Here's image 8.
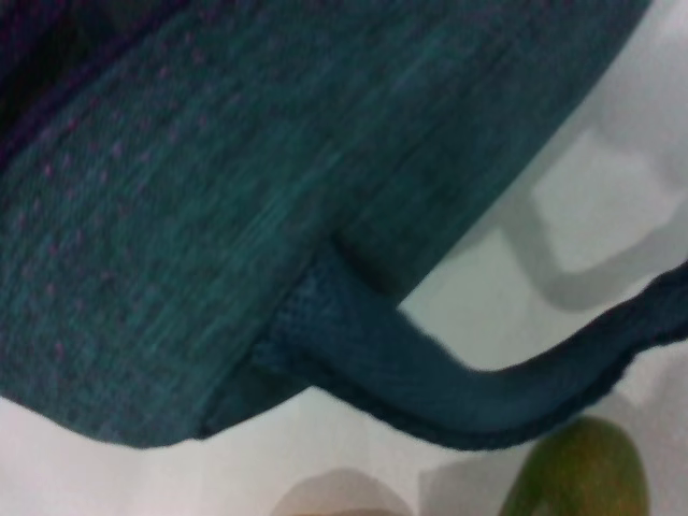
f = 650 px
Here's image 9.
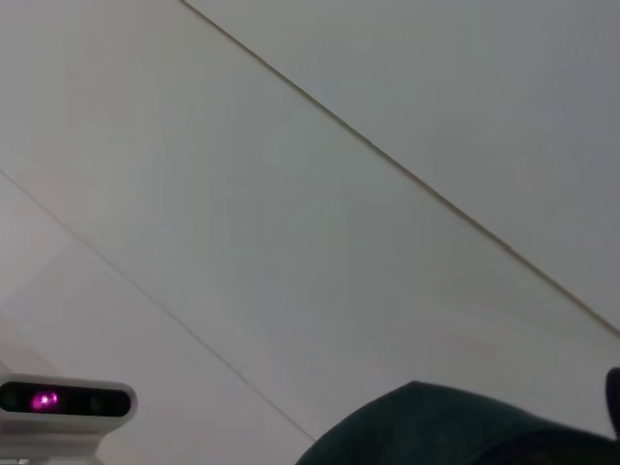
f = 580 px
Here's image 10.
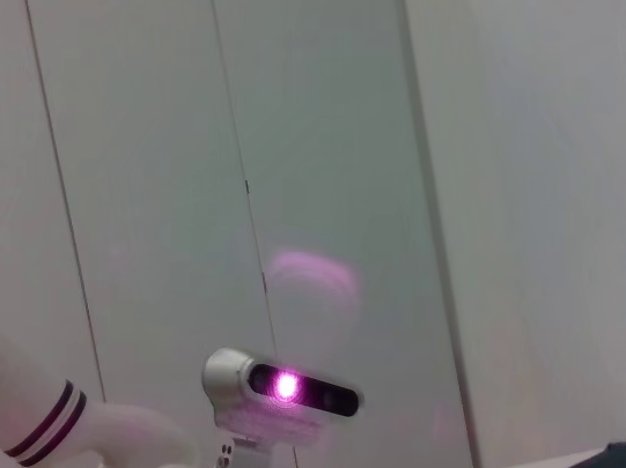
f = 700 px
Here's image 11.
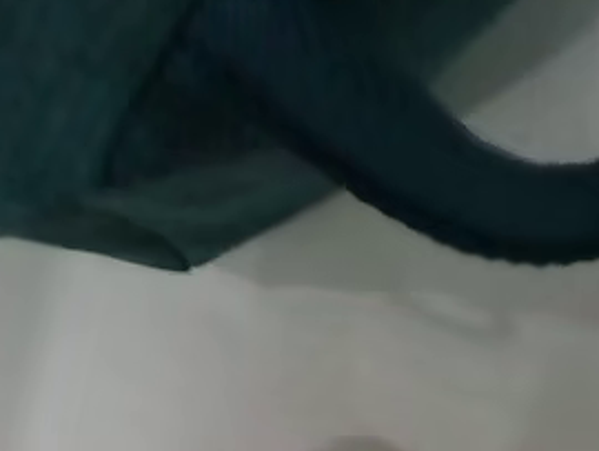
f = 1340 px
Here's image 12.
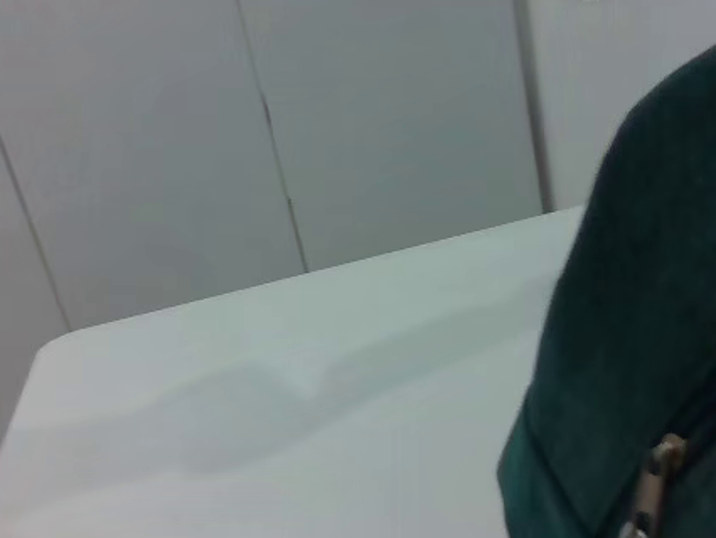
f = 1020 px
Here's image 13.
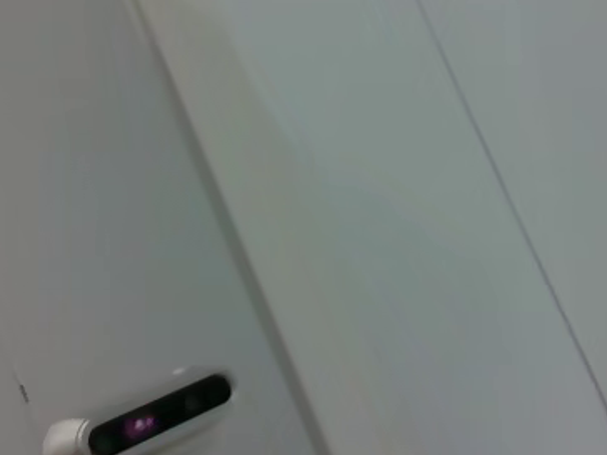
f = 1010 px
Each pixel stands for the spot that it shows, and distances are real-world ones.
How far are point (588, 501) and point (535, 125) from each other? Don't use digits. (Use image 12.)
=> one thousand two hundred sixty-six millimetres
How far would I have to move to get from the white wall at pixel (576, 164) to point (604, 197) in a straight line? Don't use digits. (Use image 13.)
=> thirty-three millimetres
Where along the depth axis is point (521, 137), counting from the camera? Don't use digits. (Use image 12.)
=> one thousand four hundred fifty-eight millimetres
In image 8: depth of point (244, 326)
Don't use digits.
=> eighty-six millimetres
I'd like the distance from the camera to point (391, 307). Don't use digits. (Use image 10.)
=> one thousand four hundred eighty-two millimetres
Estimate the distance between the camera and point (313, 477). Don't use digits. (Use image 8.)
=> two hundred thirty-eight millimetres
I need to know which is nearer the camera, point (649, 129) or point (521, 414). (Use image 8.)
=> point (521, 414)
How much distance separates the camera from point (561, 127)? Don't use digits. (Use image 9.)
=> three hundred fourteen millimetres
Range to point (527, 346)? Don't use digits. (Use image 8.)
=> two hundred twenty-four millimetres
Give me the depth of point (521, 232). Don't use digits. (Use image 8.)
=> two hundred thirty millimetres
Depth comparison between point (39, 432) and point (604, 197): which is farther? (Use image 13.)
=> point (39, 432)
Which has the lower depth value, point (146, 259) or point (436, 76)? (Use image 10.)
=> point (436, 76)
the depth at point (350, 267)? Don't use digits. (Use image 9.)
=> four hundred seventy-four millimetres
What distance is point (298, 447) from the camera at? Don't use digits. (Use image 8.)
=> two hundred forty-two millimetres
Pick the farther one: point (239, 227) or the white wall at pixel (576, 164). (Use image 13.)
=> point (239, 227)
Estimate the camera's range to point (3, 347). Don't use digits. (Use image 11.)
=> three hundred twenty-nine millimetres
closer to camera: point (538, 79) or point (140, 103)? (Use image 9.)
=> point (538, 79)
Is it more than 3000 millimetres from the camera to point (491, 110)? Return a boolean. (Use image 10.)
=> false
